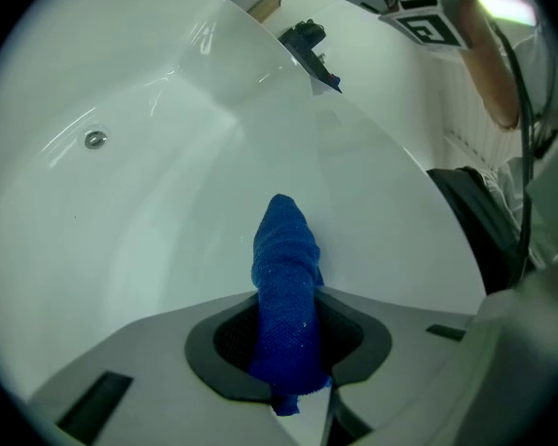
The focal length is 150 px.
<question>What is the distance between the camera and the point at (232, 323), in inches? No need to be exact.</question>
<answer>3 in</answer>
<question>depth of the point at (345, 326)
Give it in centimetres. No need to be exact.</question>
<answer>6 cm</answer>
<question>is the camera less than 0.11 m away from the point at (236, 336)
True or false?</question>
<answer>true</answer>
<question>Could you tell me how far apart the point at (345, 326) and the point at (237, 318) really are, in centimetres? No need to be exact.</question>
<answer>6 cm</answer>
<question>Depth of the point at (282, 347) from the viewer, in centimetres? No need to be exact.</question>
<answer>6 cm</answer>
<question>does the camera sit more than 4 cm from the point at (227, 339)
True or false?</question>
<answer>true</answer>
